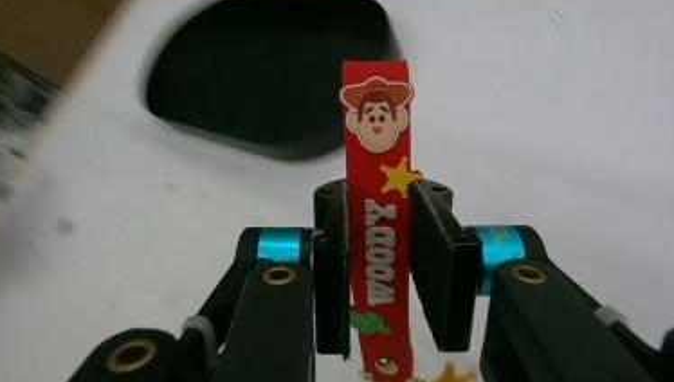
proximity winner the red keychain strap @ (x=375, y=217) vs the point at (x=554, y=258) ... the red keychain strap @ (x=375, y=217)
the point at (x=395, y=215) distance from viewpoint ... 3.8 in
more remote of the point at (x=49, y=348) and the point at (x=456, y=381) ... the point at (x=49, y=348)
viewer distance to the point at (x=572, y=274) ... 8.0 in
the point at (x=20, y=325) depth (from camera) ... 15.7 in
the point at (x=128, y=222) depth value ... 15.1 in
